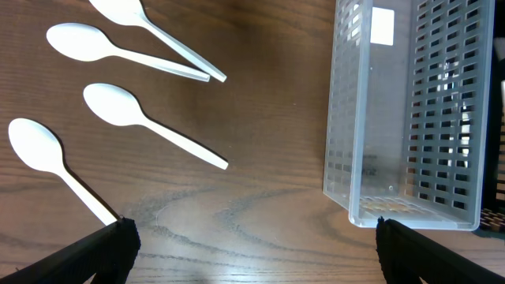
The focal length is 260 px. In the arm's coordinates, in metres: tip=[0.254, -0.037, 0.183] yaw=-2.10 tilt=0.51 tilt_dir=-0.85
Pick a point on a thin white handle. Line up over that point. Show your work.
Thin white handle: pixel (174, 137)
Going straight down, the gripper lands at: (222, 177)
Error right in the picture ≈ -0.053 m
Error up in the picture ≈ 0.043 m
Picture right, in the arm's axes = (cos(yaw), sin(yaw)) = (cos(-2.10), sin(-2.10)) = (-0.505, -0.863)
Picture up, in the arm's axes = (-sin(yaw), cos(yaw)) = (0.863, -0.505)
Move = error right × picture right + error up × picture up = -0.053 × (-0.505, -0.863) + 0.043 × (0.863, -0.505) = (0.064, 0.024) m
Target = tip + move = (0.254, -0.037) + (0.064, 0.024) = (0.318, -0.013) m
Distance to move = √(0.064² + 0.024²) = 0.068 m
Lined up before the move (within 0.02 m)? 0.068 ≥ 0.02, so no
